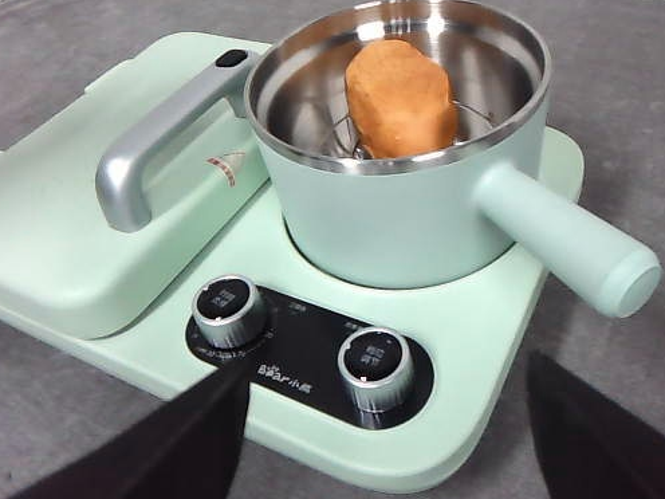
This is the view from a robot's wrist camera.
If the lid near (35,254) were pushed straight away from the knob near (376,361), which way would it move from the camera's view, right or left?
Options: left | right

left

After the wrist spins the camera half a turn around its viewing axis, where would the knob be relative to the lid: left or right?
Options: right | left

left

